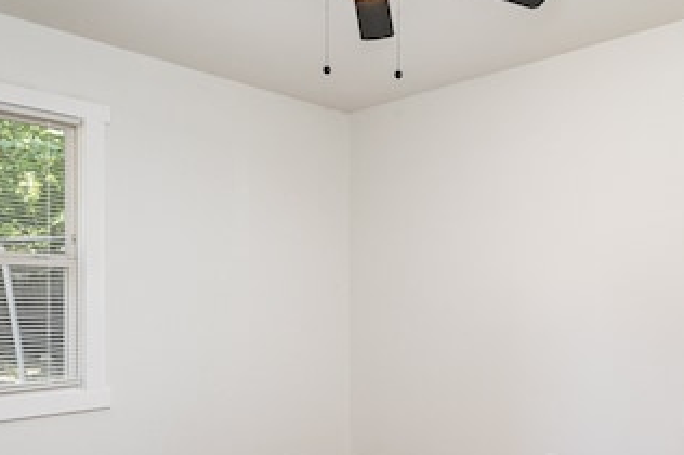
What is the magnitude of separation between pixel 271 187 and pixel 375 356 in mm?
1351

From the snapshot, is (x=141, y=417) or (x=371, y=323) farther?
(x=371, y=323)

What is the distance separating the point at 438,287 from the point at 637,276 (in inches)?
56.0

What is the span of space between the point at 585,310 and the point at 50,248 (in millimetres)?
2821

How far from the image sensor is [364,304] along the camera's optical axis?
483 centimetres

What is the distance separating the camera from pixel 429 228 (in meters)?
4.40

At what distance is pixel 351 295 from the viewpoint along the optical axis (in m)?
4.95

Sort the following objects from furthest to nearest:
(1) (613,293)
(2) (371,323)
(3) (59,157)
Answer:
1. (2) (371,323)
2. (3) (59,157)
3. (1) (613,293)

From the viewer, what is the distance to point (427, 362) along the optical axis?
14.1 feet

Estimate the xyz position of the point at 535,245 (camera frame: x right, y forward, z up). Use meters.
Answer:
(1.12, 3.72, -0.10)

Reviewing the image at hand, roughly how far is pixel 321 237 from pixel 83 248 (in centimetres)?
157

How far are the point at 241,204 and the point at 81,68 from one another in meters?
1.11

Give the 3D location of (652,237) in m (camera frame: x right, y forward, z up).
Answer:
(1.56, 3.13, -0.04)

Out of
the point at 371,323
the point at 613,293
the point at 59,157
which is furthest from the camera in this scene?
the point at 371,323

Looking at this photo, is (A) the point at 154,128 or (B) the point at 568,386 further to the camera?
(A) the point at 154,128

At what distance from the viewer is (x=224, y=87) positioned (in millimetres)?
4464

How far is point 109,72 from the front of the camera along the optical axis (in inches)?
159

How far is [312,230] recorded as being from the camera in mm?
4814

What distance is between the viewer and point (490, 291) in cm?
396

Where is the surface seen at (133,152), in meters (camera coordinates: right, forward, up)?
(-1.11, 4.06, 0.39)

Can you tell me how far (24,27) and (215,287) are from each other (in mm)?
1621

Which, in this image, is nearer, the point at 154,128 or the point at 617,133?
the point at 617,133

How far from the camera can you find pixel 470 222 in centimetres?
413
